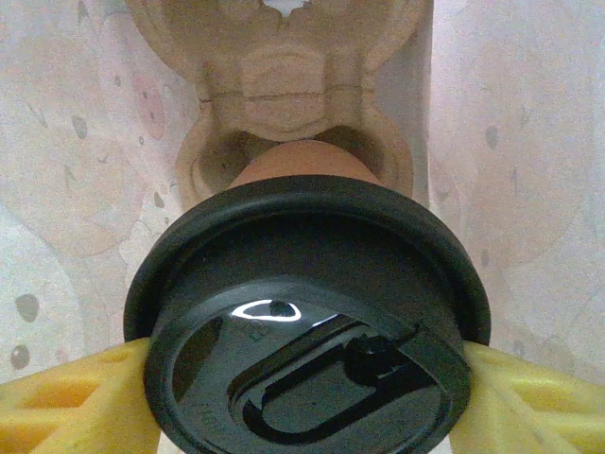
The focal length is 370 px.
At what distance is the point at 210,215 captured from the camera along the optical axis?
0.08 metres

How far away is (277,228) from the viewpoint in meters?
0.08

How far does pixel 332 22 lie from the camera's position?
140 millimetres

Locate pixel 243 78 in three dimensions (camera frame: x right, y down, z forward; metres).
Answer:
(-0.022, -0.058, 0.144)

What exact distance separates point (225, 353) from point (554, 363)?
20.2 cm

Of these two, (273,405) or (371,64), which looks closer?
(273,405)

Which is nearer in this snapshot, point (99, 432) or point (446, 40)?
point (99, 432)

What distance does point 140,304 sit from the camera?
86 millimetres

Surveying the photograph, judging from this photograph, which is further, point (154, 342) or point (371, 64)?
point (371, 64)

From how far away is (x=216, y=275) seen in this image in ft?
0.23

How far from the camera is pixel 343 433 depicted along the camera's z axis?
8.3cm

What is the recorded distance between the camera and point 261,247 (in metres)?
0.07

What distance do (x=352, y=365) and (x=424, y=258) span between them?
28 millimetres

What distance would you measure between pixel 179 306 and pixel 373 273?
3.8cm

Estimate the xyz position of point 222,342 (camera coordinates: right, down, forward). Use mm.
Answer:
(-15, 23, 73)

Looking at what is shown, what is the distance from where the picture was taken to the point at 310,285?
6.5 centimetres

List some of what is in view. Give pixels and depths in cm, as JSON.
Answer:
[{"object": "brown lidded cup", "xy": [308, 312], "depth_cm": 6.9}]

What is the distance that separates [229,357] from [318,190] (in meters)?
0.04
